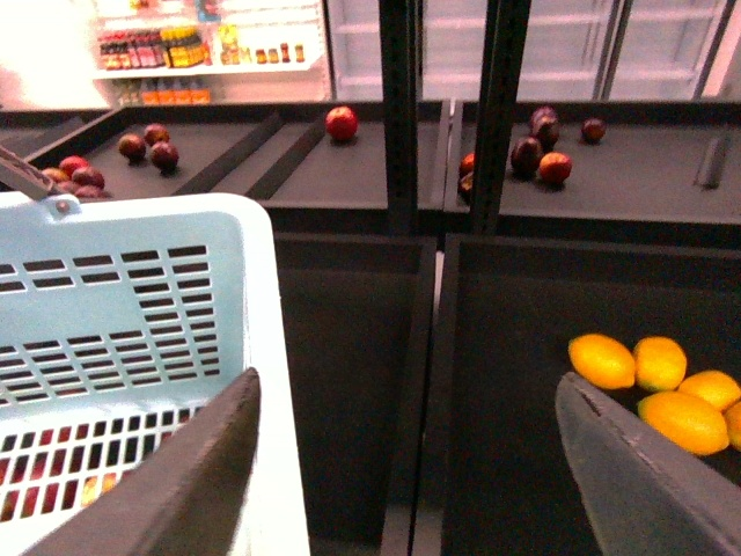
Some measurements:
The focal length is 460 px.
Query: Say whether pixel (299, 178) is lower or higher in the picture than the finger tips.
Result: In the picture, pixel (299, 178) appears higher than the finger tips.
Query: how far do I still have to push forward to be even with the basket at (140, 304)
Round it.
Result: In the gripper's forward direction, the gap from the tips to the basket at (140, 304) measures 0.22 meters.
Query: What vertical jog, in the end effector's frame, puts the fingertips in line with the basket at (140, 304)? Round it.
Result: The gripper's vertical error to the basket at (140, 304), expressed in its own frame, is 0.12 meters down.
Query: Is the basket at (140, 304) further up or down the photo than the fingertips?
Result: In the photo, the basket at (140, 304) appears further up.
